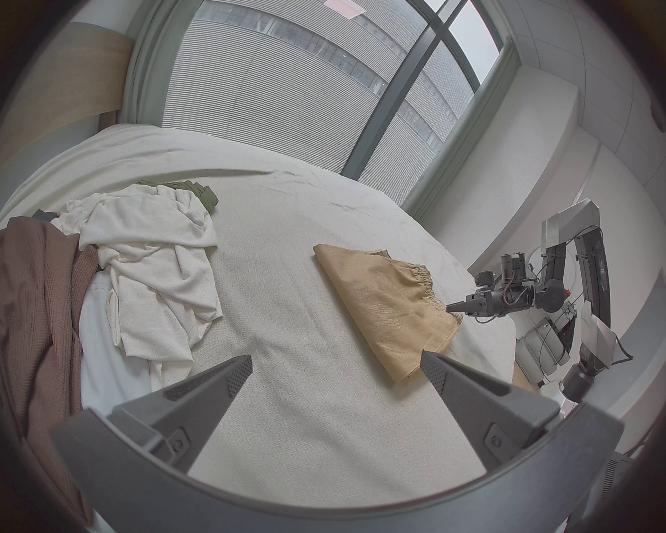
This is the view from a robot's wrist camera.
Camera-wise, point (x=343, y=144) or point (x=475, y=314), which is closer?
1) point (x=475, y=314)
2) point (x=343, y=144)
=> 1
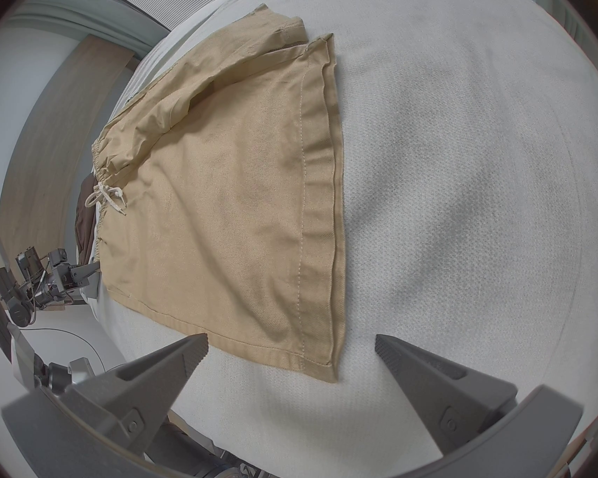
Camera-wise, point (x=396, y=359) or point (x=222, y=405), which is closer?
1) point (x=396, y=359)
2) point (x=222, y=405)
=> 1
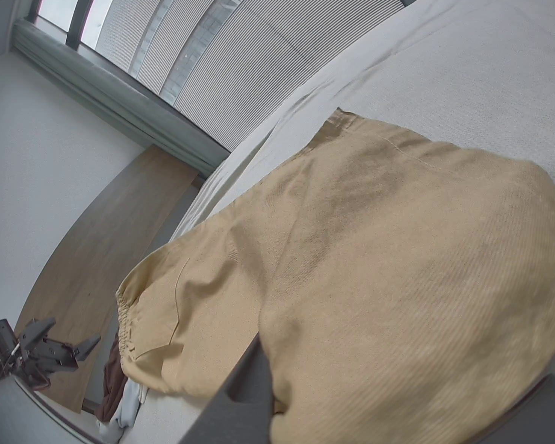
Camera-wise, point (x=183, y=128) or point (x=360, y=96), which is closer?
1) point (x=360, y=96)
2) point (x=183, y=128)
=> 1
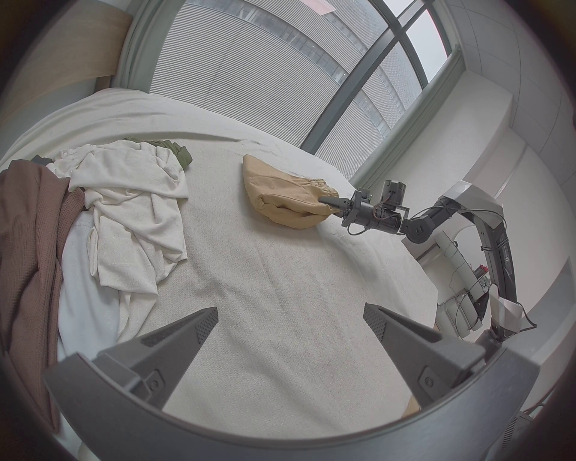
Camera-wise, point (x=244, y=310) or point (x=226, y=212), which is closer?
1) point (x=244, y=310)
2) point (x=226, y=212)
=> 1
